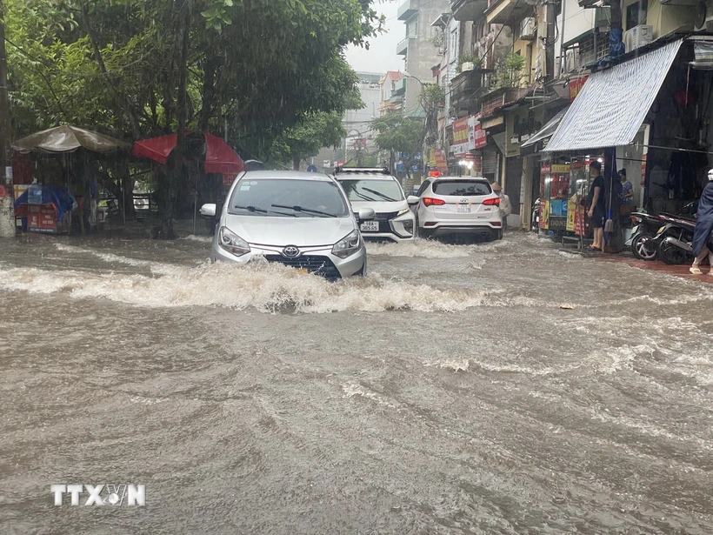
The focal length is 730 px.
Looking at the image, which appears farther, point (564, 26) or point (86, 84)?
point (564, 26)

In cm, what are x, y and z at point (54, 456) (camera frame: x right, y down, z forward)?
(-149, 93, 357)

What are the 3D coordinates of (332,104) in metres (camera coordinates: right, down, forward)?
(-0.83, -5.62, 25.11)

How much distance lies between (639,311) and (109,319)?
18.1 feet

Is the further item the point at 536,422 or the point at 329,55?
the point at 329,55

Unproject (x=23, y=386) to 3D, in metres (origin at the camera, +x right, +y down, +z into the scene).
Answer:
(-2.16, 0.77, 4.72)

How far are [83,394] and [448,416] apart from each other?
7.45 ft

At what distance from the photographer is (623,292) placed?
30.4ft

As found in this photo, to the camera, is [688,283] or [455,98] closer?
[688,283]

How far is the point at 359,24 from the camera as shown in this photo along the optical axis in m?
20.1

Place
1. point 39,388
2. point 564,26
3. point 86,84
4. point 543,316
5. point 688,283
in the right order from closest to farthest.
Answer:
point 39,388
point 543,316
point 688,283
point 86,84
point 564,26

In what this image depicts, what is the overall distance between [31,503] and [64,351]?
277 centimetres

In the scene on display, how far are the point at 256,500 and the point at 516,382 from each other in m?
2.47

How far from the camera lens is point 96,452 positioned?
3.62 metres

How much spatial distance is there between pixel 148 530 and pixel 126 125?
19987 millimetres

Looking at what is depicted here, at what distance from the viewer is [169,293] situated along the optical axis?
7.91 metres

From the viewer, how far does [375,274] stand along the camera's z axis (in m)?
10.5

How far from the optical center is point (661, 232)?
12414mm

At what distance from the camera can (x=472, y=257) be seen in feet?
45.5

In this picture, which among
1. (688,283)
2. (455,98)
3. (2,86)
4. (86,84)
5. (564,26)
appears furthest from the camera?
(455,98)

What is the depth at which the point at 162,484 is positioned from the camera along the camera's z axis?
10.7ft

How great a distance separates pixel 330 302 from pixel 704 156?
9.95 meters

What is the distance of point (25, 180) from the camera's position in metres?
18.2
